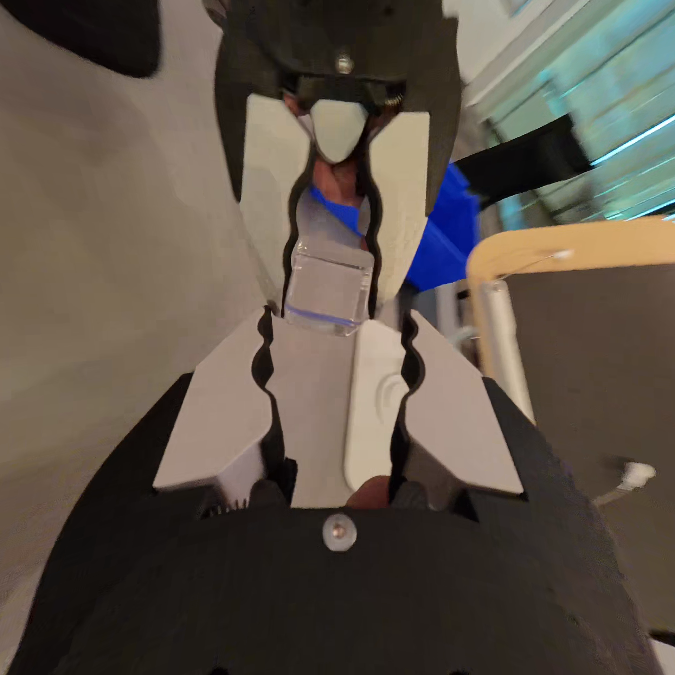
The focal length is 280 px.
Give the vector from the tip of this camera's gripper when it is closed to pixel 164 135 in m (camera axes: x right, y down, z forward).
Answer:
(-0.182, -0.197, 0.144)

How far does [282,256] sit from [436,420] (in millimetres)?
97

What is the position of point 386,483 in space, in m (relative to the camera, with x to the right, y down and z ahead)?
(0.020, 0.059, 0.114)

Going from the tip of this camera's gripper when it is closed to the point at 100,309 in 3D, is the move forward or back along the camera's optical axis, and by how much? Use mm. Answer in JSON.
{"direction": "forward", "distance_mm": 70}

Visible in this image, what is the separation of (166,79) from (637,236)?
20.93 inches

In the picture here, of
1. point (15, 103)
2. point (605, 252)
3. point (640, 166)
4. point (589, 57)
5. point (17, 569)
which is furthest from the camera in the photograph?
point (640, 166)

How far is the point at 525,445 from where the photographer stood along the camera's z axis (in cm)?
6.9

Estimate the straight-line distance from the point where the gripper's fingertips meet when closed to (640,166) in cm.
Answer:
710.8

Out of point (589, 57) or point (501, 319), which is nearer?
point (501, 319)

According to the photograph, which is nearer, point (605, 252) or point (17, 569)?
point (17, 569)

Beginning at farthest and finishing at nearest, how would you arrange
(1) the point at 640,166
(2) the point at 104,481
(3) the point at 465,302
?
(1) the point at 640,166 → (3) the point at 465,302 → (2) the point at 104,481

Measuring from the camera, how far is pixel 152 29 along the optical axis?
0.999ft

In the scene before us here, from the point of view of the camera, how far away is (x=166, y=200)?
0.918 feet

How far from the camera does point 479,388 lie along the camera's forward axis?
0.086m

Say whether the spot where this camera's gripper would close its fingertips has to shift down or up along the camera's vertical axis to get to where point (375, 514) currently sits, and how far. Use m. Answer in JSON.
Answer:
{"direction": "down", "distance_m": 0.047}

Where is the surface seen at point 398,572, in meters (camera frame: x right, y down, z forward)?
(0.010, 0.037, 0.045)

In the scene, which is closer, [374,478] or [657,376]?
[374,478]

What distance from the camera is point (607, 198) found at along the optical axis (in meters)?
4.849

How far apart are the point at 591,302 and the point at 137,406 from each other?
16.23 inches

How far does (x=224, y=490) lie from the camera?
62mm

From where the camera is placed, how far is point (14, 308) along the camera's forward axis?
0.193 meters

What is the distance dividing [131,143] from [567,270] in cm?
44.7

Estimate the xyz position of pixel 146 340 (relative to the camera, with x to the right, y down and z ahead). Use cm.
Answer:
(-16.0, 0.2, 23.7)

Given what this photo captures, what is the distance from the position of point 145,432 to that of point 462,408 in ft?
0.275

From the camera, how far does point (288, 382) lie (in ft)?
1.011

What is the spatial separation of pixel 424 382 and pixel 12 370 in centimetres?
25.9

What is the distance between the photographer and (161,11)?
337 millimetres
